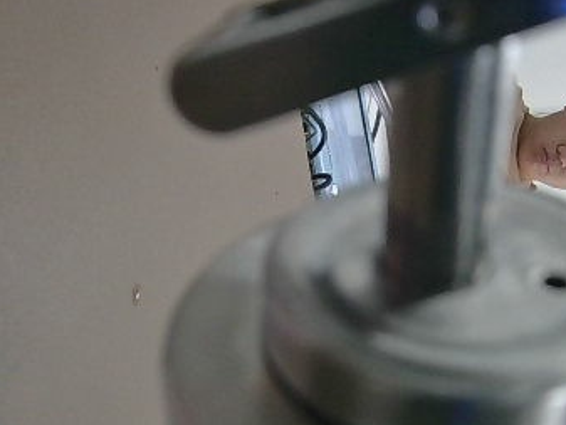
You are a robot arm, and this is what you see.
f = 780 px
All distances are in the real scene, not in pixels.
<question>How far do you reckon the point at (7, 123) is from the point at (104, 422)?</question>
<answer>146 millimetres</answer>
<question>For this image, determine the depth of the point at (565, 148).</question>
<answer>1542 millimetres</answer>
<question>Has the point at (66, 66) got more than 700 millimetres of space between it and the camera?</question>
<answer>no</answer>
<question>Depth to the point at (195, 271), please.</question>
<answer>460 millimetres</answer>
